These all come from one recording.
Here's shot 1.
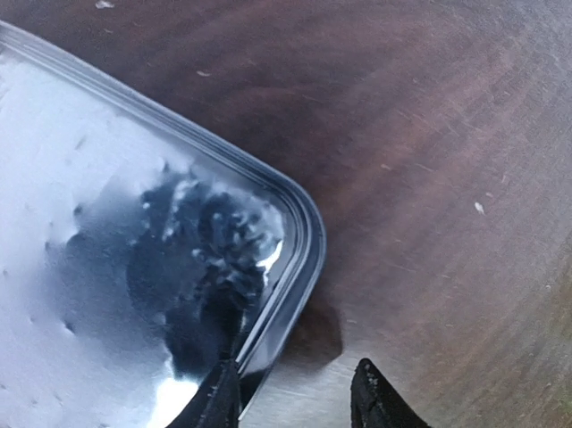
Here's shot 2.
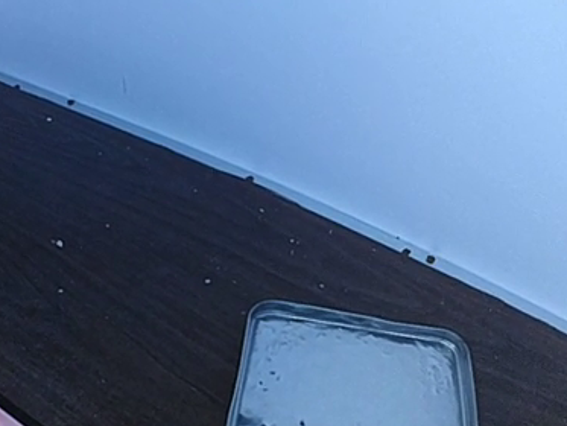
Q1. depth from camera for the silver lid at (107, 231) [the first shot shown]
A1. 8.4cm

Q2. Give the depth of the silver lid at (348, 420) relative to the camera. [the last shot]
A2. 34.6cm

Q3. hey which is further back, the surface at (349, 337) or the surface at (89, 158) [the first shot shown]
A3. the surface at (349, 337)

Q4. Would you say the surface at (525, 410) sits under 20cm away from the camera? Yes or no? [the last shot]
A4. no

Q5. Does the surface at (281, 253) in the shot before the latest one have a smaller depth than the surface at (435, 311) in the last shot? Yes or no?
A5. yes

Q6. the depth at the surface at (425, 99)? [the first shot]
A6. 10.7cm

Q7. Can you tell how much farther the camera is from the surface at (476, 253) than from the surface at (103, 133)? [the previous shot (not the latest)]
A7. 3.1cm

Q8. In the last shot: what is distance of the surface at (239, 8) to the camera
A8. 45.8cm

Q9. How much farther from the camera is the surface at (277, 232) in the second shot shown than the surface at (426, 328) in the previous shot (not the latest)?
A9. 37.1cm

